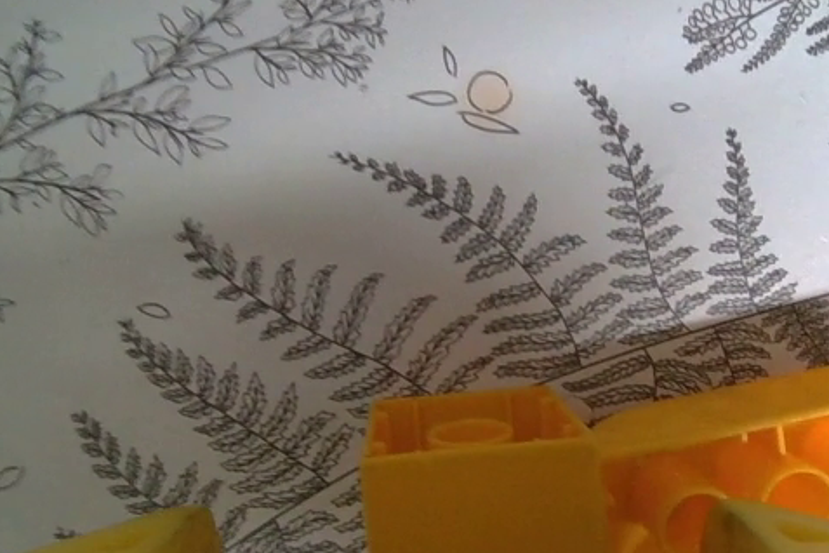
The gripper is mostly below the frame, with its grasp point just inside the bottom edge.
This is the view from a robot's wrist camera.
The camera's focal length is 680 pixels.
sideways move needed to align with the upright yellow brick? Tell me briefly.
I'd say 3 mm right.

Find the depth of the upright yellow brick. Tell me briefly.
Estimated at 84 mm.

